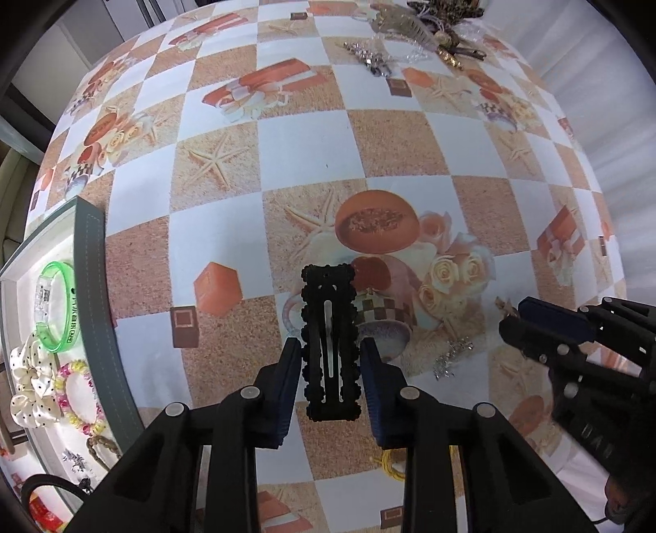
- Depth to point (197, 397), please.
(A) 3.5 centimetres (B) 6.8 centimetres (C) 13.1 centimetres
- (C) 13.1 centimetres
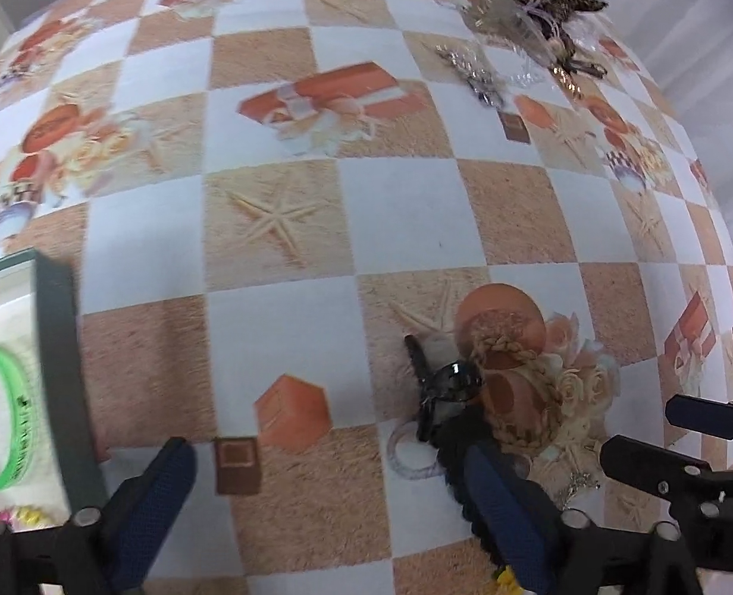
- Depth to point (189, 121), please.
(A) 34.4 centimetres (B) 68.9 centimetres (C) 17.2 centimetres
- (C) 17.2 centimetres
